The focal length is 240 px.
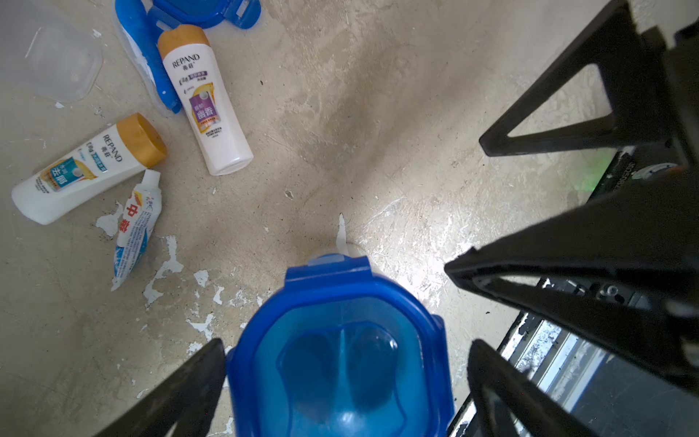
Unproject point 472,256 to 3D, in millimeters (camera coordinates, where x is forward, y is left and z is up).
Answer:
(98, -50, -15)

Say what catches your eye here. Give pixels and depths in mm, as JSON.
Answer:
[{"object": "blue toothbrush", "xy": [145, 56], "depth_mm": 218}, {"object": "blue-labelled white bottle", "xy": [87, 170], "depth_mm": 206}, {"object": "purple-labelled white bottle", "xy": [206, 102], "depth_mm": 206}, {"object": "crumpled white toothpaste tube", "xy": [136, 223], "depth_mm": 218}]

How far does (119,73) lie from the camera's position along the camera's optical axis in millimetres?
230

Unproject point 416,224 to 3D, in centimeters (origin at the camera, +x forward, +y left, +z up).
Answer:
(23.9, -6.7, -0.8)

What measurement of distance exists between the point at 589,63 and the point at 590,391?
0.292 m

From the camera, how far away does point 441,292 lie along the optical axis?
0.242m

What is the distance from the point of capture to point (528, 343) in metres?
0.246

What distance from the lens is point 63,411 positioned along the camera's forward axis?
232 mm

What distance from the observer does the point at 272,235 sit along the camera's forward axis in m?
0.235

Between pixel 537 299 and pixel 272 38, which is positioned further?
pixel 272 38

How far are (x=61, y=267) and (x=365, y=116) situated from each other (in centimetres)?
31.8

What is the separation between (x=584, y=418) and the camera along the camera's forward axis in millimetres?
243

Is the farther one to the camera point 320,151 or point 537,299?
point 320,151

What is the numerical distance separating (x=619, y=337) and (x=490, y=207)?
17.9 centimetres

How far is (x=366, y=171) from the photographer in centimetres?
23.7

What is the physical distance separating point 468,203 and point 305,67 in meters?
0.199

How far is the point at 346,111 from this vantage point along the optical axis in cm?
23.5
